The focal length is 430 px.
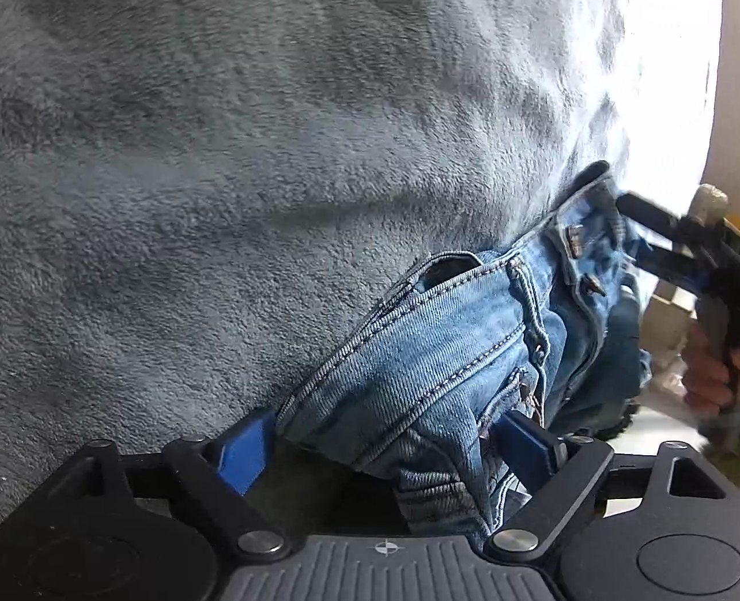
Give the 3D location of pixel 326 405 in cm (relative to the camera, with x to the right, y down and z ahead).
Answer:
(-1.5, 3.6, 14.4)

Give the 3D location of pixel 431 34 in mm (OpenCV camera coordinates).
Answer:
(21, -95, 132)

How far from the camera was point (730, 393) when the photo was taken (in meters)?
0.233

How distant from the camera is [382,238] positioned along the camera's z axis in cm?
15.2

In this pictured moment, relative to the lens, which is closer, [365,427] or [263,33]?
[263,33]

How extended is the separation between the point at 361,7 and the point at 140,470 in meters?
0.141

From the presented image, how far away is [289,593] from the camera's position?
0.161ft

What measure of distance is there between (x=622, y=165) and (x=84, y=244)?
398 mm

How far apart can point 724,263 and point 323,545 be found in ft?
0.971

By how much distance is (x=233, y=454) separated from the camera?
102 millimetres

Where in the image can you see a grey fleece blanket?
(212, 166)

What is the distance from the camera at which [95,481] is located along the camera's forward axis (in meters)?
0.078

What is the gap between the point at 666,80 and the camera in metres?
0.383

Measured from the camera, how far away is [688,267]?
0.802 feet

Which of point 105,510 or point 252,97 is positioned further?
point 252,97

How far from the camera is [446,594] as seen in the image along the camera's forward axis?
49 mm

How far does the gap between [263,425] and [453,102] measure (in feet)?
0.435

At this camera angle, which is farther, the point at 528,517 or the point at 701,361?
the point at 701,361
